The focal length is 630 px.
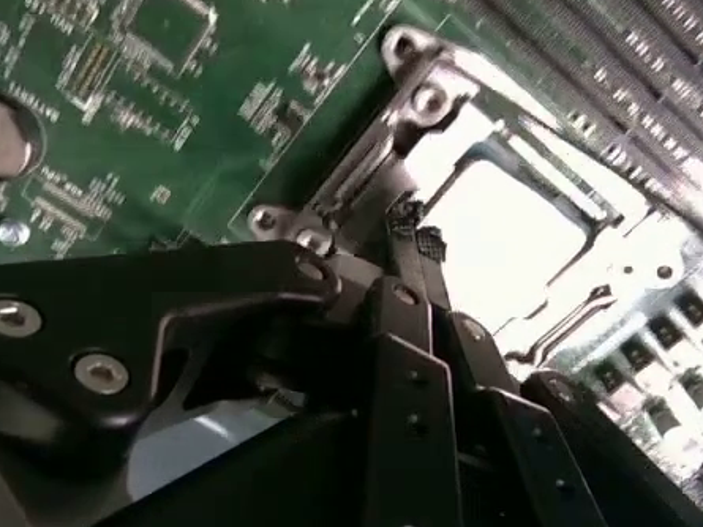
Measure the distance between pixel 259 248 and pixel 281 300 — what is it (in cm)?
1.3

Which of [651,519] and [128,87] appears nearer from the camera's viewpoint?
[651,519]

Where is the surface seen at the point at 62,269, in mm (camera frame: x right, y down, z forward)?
(-39, 1, 84)

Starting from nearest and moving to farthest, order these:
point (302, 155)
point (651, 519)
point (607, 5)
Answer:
point (651, 519) < point (607, 5) < point (302, 155)

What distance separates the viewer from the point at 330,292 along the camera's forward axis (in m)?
0.111

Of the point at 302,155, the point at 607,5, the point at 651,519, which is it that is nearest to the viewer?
the point at 651,519

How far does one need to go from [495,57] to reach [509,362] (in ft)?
0.285

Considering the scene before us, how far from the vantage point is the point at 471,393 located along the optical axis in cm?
10.2

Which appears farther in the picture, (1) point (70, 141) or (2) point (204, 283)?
(1) point (70, 141)

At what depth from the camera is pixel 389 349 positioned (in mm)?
97

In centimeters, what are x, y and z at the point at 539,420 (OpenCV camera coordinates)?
(2.9, 2.4, 9.6)

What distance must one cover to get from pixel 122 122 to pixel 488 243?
97 mm

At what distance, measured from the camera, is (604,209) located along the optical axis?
15.6cm

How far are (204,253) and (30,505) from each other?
0.156 feet

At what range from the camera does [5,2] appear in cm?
14.4

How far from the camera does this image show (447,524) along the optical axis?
0.221 feet

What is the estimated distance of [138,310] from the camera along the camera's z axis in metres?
0.084

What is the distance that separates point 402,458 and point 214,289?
0.039 meters

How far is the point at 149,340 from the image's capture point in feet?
0.263

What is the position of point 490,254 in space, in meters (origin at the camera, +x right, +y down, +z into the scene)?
(0.036, -0.002, 0.162)

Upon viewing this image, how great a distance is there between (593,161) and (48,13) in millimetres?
132

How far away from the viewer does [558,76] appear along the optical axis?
0.144 metres

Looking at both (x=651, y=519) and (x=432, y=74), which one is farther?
(x=432, y=74)
